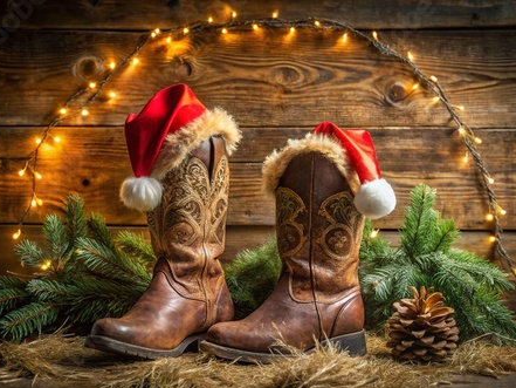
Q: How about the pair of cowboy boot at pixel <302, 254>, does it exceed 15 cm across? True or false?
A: True
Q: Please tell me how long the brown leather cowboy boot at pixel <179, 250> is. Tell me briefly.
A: Maybe 37 cm.
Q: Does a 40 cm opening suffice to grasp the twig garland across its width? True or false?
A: False
